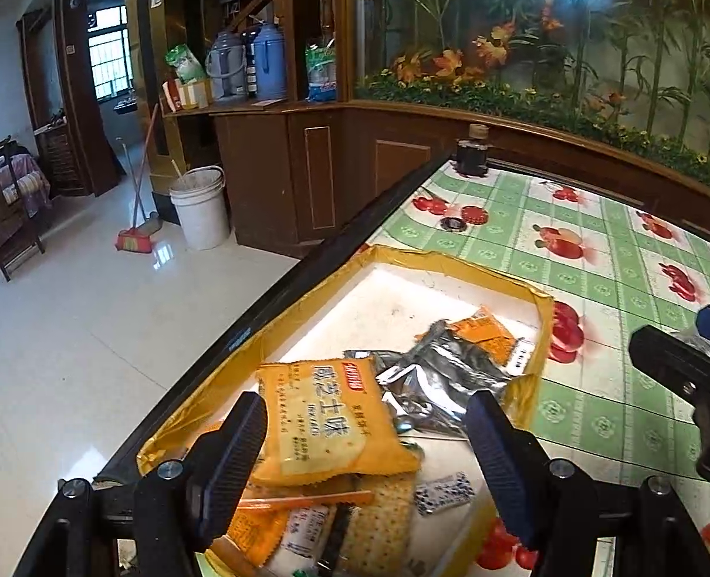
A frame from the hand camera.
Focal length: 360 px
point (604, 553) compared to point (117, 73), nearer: point (604, 553)
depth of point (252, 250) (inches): 72
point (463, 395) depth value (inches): 8
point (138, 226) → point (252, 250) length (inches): 36
